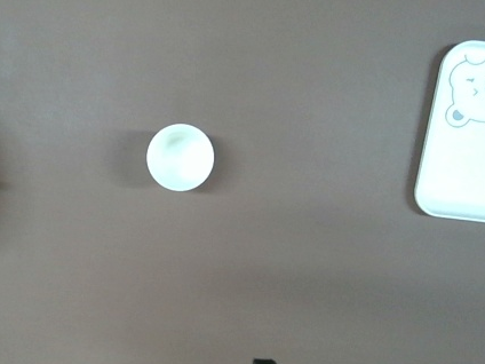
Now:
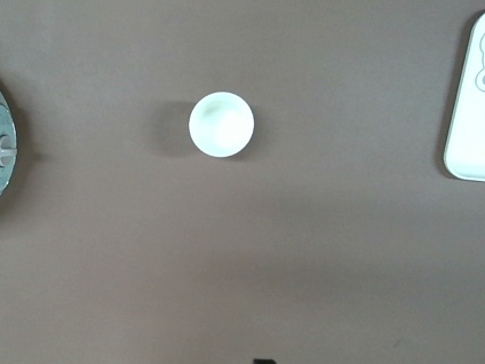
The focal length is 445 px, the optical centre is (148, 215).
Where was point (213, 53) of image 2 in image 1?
[177, 82]
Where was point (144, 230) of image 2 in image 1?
[106, 262]
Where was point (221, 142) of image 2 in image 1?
[181, 175]
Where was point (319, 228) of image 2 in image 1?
[287, 263]
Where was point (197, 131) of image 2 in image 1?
[156, 163]
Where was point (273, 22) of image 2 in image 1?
[239, 52]
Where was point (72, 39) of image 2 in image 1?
[33, 65]
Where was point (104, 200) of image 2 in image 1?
[64, 231]
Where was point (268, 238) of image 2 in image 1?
[233, 273]
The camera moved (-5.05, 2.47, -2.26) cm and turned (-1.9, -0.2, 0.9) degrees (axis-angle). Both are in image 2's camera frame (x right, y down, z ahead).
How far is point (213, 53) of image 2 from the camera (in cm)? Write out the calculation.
In image 1: (177, 82)
Lens distortion: small
Without the rotation = (177, 82) rotated by (1.9, 0.2, -0.9) degrees = (177, 65)
Disparity in x = 177 − 213 = -36 px
Pixels from centre = 177 − 148 = 29 px
Depth = (focal length × move right − pixels from centre × move ahead) ÷ disparity = (445 × (-5.05) − 29 × (-2.26)) ÷ (-36) = (-2247.25 − (-65.54)) ÷ (-36) = -2181.71 ÷ (-36) = 60.6 cm
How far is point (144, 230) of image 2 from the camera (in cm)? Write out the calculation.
In image 1: (106, 262)
Lens distortion: small
Without the rotation = (106, 262) rotated by (1.9, 0.2, -0.9) degrees = (108, 248)
Disparity in x = 108 − 144 = -36 px
Pixels from centre = 108 − 148 = -40 px
Depth = (focal length × move right − pixels from centre × move ahead) ÷ disparity = (445 × (-5.05) − (-40) × (-2.26)) ÷ (-36) = (-2247.25 − 90.4) ÷ (-36) = -2337.65 ÷ (-36) = 64.9 cm
